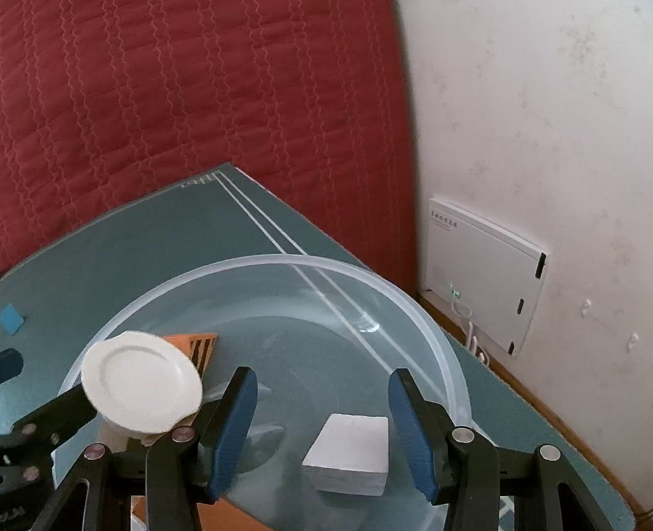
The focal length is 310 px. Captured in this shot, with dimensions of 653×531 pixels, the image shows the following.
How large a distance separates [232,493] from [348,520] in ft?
0.224

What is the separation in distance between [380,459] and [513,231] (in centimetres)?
75.0

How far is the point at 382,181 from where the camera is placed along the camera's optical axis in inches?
34.85

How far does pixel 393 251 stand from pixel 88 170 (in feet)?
2.956

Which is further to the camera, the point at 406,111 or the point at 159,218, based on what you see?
the point at 406,111

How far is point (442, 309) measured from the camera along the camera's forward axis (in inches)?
40.72

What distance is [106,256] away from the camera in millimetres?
377

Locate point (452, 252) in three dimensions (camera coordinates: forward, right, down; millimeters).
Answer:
(899, 383, -45)

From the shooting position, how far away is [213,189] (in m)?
0.522

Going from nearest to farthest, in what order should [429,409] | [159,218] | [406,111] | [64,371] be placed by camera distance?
[429,409], [64,371], [159,218], [406,111]

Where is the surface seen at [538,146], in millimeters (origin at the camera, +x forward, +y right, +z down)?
(529, 459, -270)

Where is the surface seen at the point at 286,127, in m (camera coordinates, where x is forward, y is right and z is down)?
(0.680, -0.092, -0.326)

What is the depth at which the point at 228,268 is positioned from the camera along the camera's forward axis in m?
0.238

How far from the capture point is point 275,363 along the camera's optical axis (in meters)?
0.207

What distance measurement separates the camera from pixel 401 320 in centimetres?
19.5

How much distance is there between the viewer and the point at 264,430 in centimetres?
17.1

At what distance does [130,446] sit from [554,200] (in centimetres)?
77.9

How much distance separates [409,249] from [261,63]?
2.485 ft

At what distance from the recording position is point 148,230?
0.424 metres

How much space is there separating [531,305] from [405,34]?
0.815 m

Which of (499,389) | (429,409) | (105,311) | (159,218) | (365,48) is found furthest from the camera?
(365,48)

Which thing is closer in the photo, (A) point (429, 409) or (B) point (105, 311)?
(A) point (429, 409)

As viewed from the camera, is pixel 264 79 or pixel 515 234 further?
pixel 515 234
